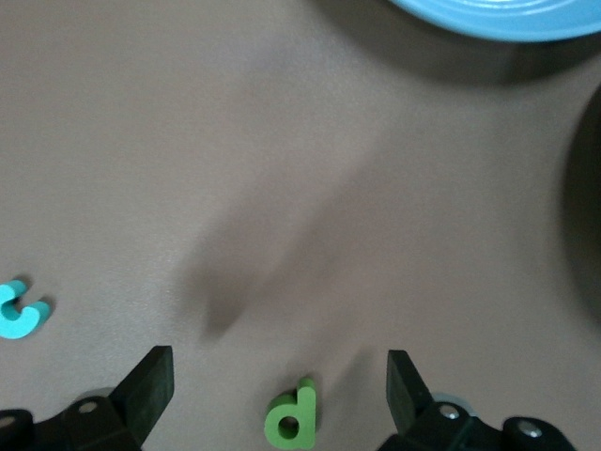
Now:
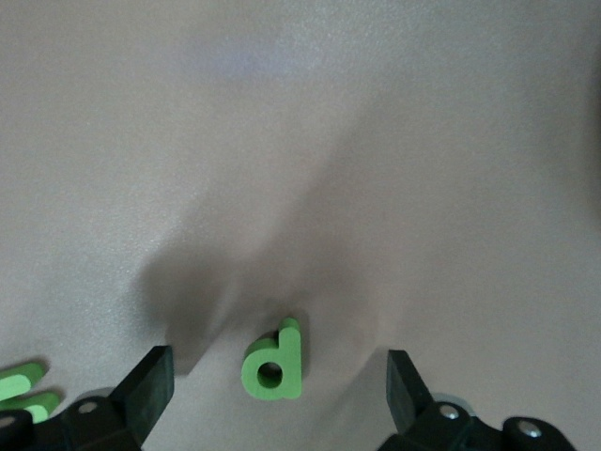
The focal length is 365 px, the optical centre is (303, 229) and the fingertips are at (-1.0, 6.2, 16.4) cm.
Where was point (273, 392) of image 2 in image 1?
[291, 442]
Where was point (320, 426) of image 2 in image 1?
out of view
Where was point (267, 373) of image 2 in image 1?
[286, 426]
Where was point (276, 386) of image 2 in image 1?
[293, 437]
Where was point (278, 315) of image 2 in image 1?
[297, 374]
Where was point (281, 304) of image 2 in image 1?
[300, 365]
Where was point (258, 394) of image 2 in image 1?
[278, 443]
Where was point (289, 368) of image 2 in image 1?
[305, 422]
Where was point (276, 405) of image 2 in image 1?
out of view
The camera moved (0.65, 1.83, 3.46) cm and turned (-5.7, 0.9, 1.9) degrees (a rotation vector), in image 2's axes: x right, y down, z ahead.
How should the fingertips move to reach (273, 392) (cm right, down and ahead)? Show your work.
In image 1: (291, 442)
Lens distortion: small
Corrected for the turn = (291, 442) rotated by (5.7, -0.9, -1.9) degrees = (292, 396)
Disparity in x = 292 - 273 = 19 px
Pixels from centre = 292 - 303 = -11 px
Depth = (focal length * move right - pixels from centre * move ahead) / disparity = (365 * 0.65 - (-11) * 3.46) / 19 = (237.25 - (-38.06)) / 19 = 275.31 / 19 = 14.5 cm
Right of the camera = (x - centre x) * depth / focal length = (273 - 303) * 14.5 / 365 = -1.2 cm
Down from the camera = (y - centre y) * depth / focal length = (392 - 229) * 14.5 / 365 = 6.5 cm
From the fingertips = (right, down, depth) - fingertips = (-1.2, 6.5, 14.5) - (-1.0, 6.2, 16.4) = (-0.2, 0.3, -1.9) cm
Between the fingers? yes
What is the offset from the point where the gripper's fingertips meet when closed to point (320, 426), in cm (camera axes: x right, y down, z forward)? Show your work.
In image 1: out of view, so can't triangulate
Estimated depth: about 16.0 cm
Right of the camera = (x - centre x) * depth / focal length = (320 - 303) * 16.0 / 365 = 0.7 cm
Down from the camera = (y - centre y) * depth / focal length = (426 - 229) * 16.0 / 365 = 8.6 cm
From the fingertips = (right, down, depth) - fingertips = (0.7, 8.6, 16.0) - (-1.0, 6.2, 16.4) = (1.7, 2.4, -0.4) cm
Between the fingers? no
